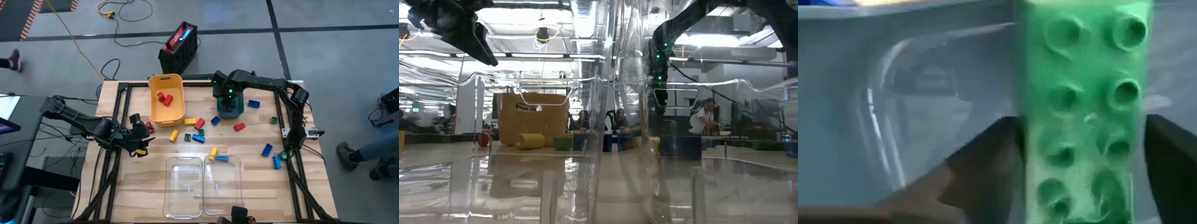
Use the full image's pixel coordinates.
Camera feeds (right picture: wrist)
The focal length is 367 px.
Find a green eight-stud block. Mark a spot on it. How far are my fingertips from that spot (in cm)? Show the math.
Where the fingertips would meet: pixel (1077, 133), depth ≈ 10.9 cm
Green eight-stud block: pixel (1085, 111), depth ≈ 9.6 cm
Ahead = object depth − fingertip depth = 9.6 − 10.9 = -1.3 cm
Right of the fingertips ≈ 0.1 cm
Down from the fingertips ≈ -0.8 cm
Straight-line distance = √(ahead² + right² + down²) = √((-1.3)² + 0.1² + (-0.8)²) = 1.5 cm
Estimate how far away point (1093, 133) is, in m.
0.097
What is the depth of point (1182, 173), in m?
0.078
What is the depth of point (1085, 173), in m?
0.100
